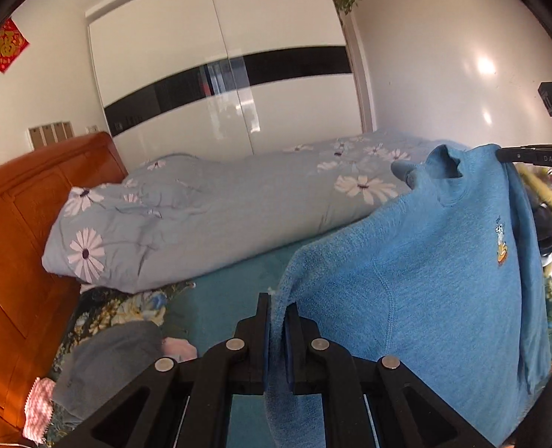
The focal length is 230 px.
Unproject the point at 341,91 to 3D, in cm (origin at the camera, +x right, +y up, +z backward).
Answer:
(57.1, 116.4, -170.1)

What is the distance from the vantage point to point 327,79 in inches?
64.42

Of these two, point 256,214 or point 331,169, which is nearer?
point 256,214

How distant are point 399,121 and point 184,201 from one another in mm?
3048

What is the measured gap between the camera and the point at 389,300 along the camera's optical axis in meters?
0.141

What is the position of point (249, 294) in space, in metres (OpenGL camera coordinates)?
(-0.061, -0.164, -0.515)

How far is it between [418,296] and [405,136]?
1.533 m

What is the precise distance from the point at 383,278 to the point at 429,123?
2.963m

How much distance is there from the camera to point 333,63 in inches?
62.06

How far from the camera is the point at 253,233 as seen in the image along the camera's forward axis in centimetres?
63.8

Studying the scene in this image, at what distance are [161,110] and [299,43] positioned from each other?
1233 millimetres

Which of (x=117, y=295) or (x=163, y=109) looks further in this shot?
(x=163, y=109)

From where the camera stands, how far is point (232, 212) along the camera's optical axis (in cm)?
77.8

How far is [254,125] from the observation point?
1690mm

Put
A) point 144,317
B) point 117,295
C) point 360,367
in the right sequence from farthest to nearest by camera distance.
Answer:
point 117,295, point 144,317, point 360,367

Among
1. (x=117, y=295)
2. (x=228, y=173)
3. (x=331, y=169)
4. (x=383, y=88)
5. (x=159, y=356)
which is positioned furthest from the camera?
(x=383, y=88)

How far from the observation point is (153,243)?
0.667 meters

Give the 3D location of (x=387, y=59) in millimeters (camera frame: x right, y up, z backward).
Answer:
(1530, 2292, -2256)

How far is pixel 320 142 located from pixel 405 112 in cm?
194.4

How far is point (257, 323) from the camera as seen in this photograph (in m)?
0.094

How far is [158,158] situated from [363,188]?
1.225m

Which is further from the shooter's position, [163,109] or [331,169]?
[163,109]

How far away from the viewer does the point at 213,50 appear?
133.9cm
